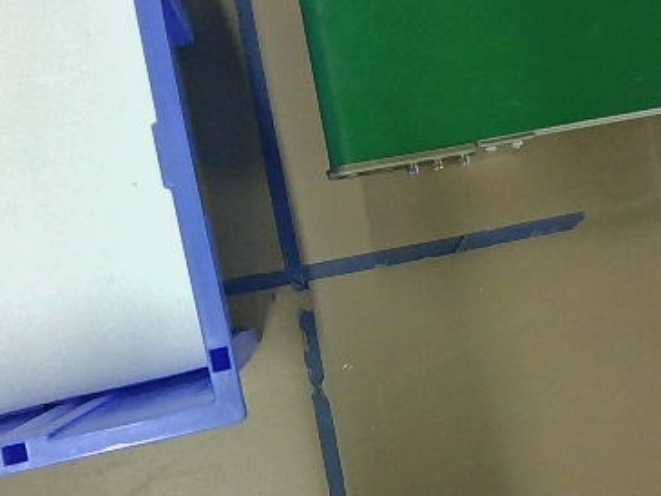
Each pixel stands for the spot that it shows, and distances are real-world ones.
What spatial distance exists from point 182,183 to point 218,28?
17.8 cm

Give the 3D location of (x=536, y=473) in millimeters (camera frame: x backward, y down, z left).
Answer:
(-509, 139, -127)

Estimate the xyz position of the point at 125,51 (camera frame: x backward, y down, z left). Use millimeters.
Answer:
(-487, -112, 116)

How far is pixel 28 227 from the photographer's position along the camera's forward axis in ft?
1.580

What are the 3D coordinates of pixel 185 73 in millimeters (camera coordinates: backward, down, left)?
(-519, -107, 88)

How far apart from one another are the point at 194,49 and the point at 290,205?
11.2cm

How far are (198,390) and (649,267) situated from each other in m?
0.285

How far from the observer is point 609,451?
1.670 ft

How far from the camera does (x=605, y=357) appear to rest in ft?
1.679

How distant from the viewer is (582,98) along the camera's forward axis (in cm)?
44.8

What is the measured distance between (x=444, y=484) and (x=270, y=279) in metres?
0.164

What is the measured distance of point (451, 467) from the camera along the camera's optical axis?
50.9cm

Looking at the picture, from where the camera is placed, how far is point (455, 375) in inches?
20.13

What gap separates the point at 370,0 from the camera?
0.450 meters

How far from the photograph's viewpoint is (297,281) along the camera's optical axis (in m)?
0.514

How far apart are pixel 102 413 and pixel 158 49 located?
178mm

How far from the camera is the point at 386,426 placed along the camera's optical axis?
51.0cm

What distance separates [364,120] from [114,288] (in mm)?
170
